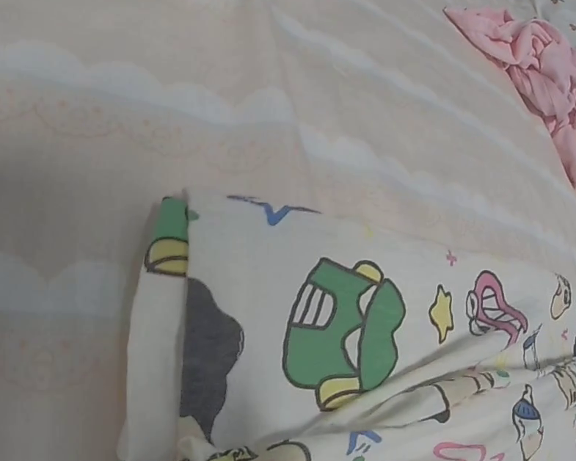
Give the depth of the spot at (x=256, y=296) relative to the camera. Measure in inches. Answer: That's 4.0 inches.
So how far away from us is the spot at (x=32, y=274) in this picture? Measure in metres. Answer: The camera is 0.086 metres from the spot at (x=32, y=274).
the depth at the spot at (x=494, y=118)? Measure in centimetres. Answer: Close to 32.9 centimetres.
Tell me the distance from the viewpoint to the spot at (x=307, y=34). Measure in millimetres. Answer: Somewhere near 202 millimetres.
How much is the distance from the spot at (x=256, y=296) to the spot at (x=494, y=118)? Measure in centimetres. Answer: Straight line: 32.2 centimetres.
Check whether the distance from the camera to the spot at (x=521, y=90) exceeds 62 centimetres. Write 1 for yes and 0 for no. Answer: 0
